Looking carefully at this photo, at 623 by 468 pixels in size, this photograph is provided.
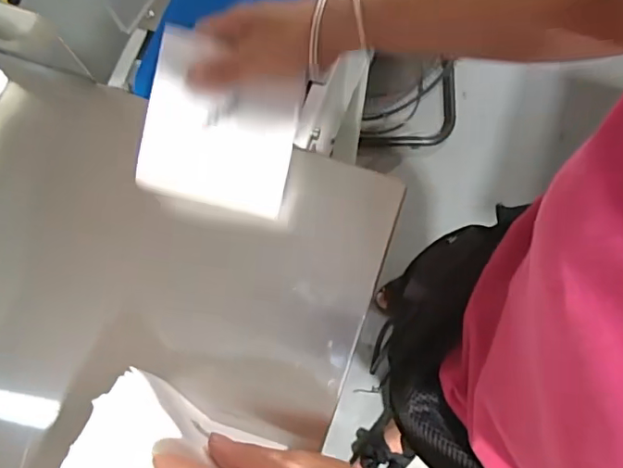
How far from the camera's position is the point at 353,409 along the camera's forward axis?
127.4 centimetres

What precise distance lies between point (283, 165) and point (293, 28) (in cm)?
10.9

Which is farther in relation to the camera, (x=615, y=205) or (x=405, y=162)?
(x=405, y=162)

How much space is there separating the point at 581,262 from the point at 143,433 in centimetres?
25.5

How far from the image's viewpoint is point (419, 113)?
1316 millimetres

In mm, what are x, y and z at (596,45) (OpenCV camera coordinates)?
(204, -135, 384)

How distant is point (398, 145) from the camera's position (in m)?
1.389

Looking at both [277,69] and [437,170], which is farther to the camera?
[437,170]

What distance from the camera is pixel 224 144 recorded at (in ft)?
1.439

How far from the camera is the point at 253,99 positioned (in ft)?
1.399

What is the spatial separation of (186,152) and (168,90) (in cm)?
5.0

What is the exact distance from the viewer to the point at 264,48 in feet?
1.334

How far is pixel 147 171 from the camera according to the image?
44.0cm

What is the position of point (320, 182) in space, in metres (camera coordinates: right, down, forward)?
(0.008, -0.047, 0.481)

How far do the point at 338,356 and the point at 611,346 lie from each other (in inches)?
10.26

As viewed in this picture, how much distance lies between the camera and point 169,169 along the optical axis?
44.1cm

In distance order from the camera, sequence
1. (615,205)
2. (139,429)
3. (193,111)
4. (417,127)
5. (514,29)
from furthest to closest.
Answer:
1. (417,127)
2. (193,111)
3. (514,29)
4. (139,429)
5. (615,205)

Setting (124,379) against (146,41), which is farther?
(146,41)

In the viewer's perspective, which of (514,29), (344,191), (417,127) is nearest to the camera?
(514,29)

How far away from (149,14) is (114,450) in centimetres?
39.9

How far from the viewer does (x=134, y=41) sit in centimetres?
51.4

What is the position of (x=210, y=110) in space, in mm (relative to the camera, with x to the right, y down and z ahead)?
(-81, -98, 427)

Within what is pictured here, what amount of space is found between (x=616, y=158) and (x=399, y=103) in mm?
1114
